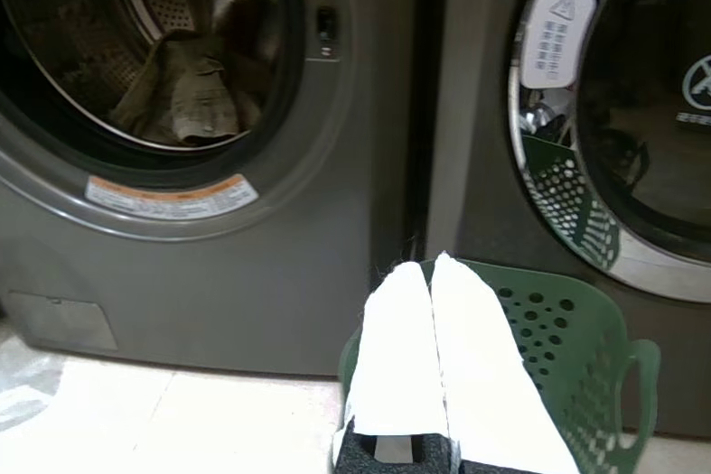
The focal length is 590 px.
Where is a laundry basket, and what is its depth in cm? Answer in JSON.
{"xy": [565, 320], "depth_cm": 75.8}
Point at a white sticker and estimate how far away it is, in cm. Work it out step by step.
Position in the image: (561, 10)
Edge pixels: (526, 27), (582, 43)
Span in the image = sqrt((582 - 526)**2 + (43 - 27)**2) = 58 px
Physical span ~ 5.4 cm
Depth = focal length * physical span / span in the image = 590 * 5.4 / 58 = 54.9 cm
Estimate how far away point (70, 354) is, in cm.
101.9
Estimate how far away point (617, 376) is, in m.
0.63
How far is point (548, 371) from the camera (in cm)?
81.4
